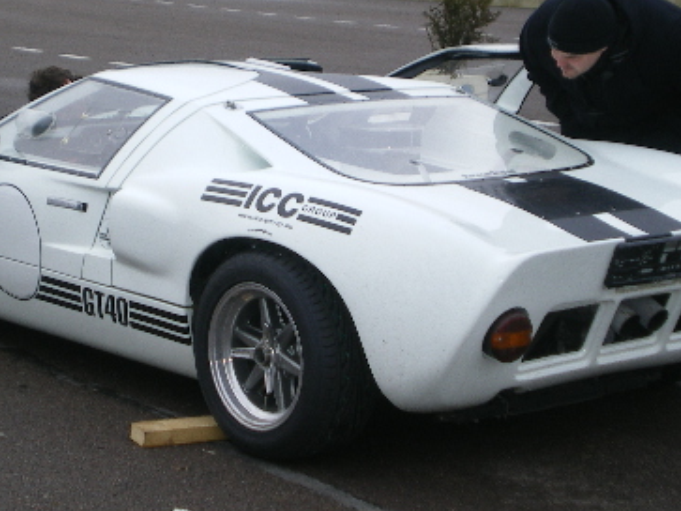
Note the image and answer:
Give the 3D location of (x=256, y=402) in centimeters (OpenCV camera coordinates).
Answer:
(-27, 46, 479)

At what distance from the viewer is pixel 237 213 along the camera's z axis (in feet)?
15.3

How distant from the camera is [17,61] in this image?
50.6ft

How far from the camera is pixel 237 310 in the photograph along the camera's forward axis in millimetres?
4740

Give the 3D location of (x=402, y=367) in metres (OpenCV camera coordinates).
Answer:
(0.17, 0.31, 4.25)

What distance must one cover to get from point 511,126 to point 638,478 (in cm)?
139

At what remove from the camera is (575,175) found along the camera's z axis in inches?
200

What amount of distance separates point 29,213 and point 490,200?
176cm

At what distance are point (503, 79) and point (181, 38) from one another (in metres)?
12.0

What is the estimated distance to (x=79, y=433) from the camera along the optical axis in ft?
16.1

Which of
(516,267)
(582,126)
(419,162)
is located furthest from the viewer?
(582,126)

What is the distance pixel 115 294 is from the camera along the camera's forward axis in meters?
5.07

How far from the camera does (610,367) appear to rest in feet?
15.0

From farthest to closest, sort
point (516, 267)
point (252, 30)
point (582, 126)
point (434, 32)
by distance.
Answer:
point (252, 30) → point (434, 32) → point (582, 126) → point (516, 267)

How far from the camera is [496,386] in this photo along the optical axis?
4.31 m

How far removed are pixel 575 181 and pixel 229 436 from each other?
1383mm

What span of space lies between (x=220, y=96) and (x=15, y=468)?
1.47 m

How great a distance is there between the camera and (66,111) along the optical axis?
5.58m

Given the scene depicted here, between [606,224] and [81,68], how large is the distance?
1104 centimetres

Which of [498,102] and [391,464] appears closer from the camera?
[391,464]

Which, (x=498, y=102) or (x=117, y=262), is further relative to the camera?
(x=498, y=102)

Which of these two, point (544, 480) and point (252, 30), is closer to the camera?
point (544, 480)

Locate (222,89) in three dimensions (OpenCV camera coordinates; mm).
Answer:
(-411, -577, 5289)
